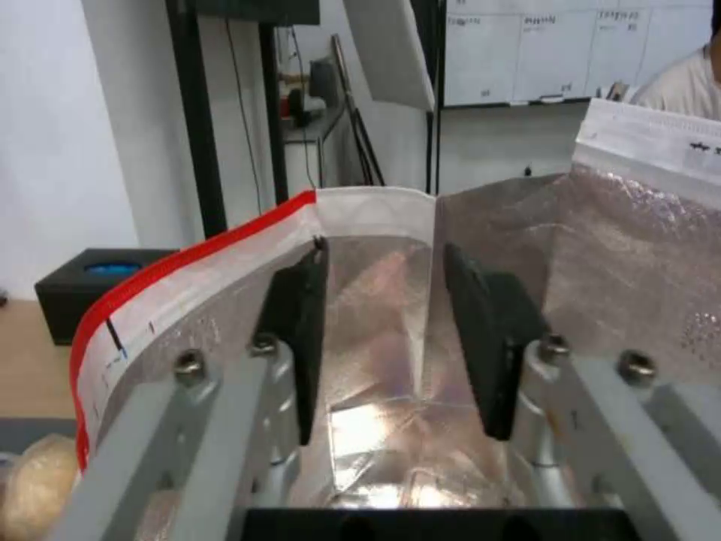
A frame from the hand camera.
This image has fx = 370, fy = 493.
When point 472,49 and the tan onion-like ball at 30,482 are compared by camera distance, the farther is point 472,49.
From where the picture was taken, point 502,140 is about 2652 millimeters away.
The camera's distance to point 405,45 is greater than its distance to point 50,345 by 784 millimeters.
Of point 44,60 and point 319,96, the more distant from the viewpoint is point 319,96.
In the real scene, point 405,45 and the tan onion-like ball at 30,482 are separated by 1458 millimeters, point to point.
Relative to the camera, point 191,179 sits at a depth of 908 millimeters.
